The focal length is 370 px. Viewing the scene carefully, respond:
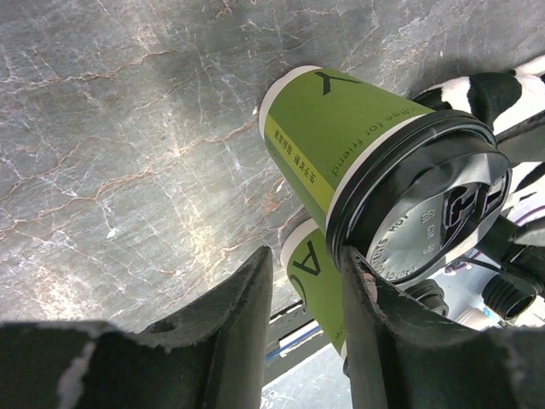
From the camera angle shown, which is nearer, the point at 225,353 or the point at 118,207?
the point at 225,353

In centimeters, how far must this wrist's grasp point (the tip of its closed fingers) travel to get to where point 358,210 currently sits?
2.7

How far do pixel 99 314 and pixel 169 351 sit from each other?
0.733 feet

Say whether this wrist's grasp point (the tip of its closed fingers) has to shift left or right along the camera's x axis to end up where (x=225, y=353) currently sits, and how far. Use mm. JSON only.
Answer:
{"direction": "left", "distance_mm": 23}

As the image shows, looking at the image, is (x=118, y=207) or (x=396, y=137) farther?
(x=118, y=207)

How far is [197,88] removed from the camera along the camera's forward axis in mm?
193

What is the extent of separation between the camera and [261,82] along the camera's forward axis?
0.21m

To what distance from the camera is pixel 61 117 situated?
0.17 m

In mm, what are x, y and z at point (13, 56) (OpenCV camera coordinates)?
(-97, -56, 149)

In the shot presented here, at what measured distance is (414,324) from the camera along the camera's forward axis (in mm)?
70

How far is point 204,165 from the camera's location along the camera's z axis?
0.726ft

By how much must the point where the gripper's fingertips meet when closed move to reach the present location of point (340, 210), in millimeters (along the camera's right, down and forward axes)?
(16, -16, 6)

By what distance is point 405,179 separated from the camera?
0.14 metres

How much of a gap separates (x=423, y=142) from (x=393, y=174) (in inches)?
0.71

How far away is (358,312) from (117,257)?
16.8 centimetres

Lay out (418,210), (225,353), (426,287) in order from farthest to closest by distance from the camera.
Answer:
(426,287)
(418,210)
(225,353)

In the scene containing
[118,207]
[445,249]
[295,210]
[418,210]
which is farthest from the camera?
[295,210]

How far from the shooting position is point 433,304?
22.9 centimetres

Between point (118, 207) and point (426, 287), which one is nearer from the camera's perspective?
point (118, 207)

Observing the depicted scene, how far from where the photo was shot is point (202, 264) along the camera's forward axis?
26.6 cm

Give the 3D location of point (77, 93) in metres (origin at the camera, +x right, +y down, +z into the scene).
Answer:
(-0.083, -0.048, 0.167)

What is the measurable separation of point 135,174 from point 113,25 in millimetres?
72

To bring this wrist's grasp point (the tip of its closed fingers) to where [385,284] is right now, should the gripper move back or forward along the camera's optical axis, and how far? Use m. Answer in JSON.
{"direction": "back", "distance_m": 0.051}

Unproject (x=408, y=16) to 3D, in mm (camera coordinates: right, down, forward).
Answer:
(92, -127, 240)

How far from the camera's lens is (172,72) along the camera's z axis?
0.597 ft

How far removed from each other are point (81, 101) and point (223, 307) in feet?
0.42

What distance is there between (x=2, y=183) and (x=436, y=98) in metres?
0.27
